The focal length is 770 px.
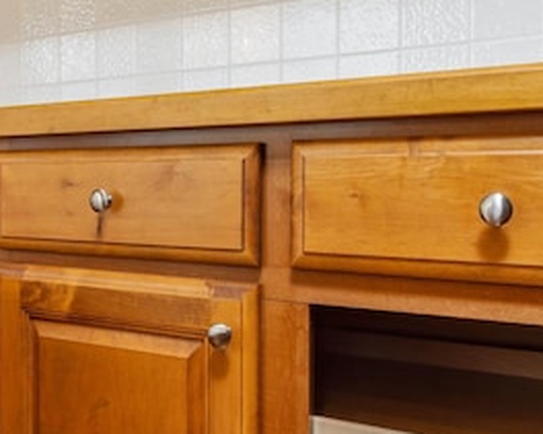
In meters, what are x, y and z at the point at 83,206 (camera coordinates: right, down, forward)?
(-0.25, -0.01, 1.00)

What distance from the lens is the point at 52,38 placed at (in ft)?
5.78

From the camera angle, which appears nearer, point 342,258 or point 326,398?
point 342,258

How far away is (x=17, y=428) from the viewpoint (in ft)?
3.38

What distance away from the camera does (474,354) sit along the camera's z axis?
1.32m

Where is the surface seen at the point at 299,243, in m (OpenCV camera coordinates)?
(0.03, 0.03, 0.88)

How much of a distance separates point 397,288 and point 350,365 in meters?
0.45

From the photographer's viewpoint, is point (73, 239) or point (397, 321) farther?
point (397, 321)

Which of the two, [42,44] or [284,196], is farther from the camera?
[42,44]

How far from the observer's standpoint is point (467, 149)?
0.81m

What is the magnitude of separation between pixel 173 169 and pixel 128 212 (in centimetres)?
8

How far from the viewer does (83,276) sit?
1000mm

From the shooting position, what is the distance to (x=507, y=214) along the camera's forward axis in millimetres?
782

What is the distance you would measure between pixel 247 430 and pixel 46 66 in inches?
46.1

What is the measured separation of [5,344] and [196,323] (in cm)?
32

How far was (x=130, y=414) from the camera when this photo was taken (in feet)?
3.12

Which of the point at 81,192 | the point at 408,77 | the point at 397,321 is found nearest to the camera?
the point at 408,77

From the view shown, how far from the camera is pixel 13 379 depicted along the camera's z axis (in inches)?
40.8

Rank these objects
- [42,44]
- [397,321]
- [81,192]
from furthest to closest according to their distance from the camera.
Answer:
[42,44] → [397,321] → [81,192]

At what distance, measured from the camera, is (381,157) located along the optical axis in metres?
0.85

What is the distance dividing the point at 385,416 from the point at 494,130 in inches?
15.2

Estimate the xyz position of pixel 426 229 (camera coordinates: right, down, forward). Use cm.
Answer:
(15, 2, 82)

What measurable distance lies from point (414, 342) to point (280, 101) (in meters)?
0.60
